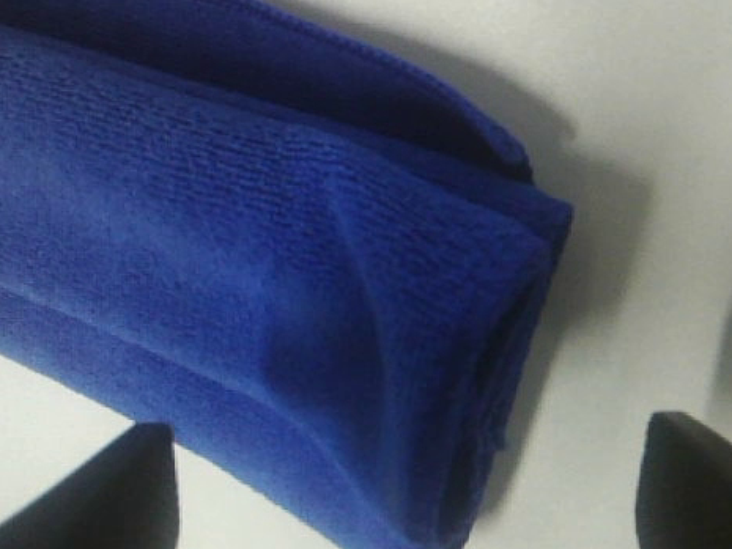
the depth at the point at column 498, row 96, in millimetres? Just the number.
136
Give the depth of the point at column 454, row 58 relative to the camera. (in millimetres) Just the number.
137
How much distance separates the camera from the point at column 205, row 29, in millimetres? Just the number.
152
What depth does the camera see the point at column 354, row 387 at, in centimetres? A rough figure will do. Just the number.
12
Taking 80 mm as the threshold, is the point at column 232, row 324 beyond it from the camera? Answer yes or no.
yes
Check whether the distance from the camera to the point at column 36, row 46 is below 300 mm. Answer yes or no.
yes
